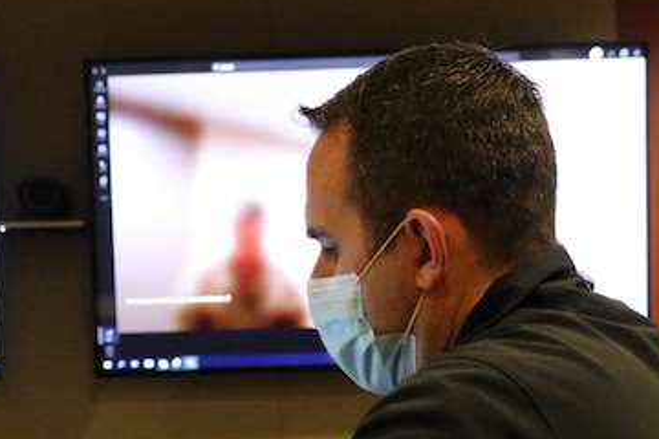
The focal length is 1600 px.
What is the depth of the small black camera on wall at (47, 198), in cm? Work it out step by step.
Opposite edges: (16, 198), (72, 198)
True span ~ 16.0 cm
Apparent span = 72 - 16 = 56 px
Depth = focal length * true span / apparent span = 1600 * 16.0 / 56 = 457.1 cm
